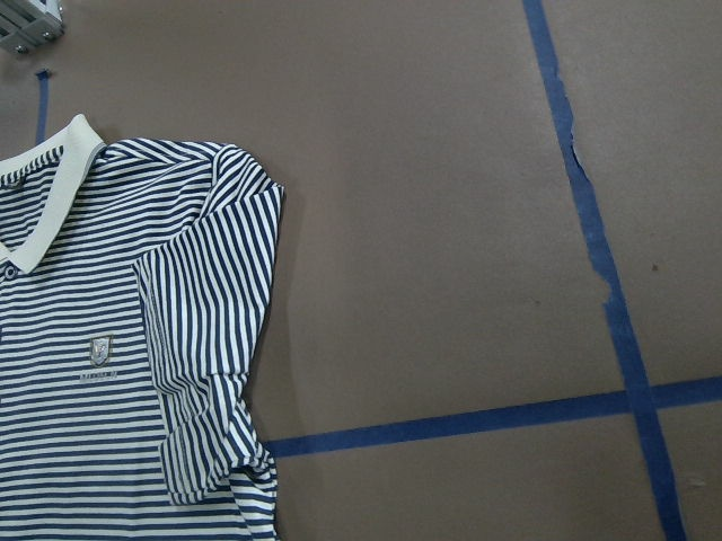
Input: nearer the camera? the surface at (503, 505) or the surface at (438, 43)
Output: The surface at (503, 505)
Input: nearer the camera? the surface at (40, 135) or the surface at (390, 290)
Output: The surface at (390, 290)
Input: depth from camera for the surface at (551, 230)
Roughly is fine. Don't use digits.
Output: Twenty-seven centimetres
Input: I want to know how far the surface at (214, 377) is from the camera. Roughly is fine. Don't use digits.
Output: Twenty-nine centimetres
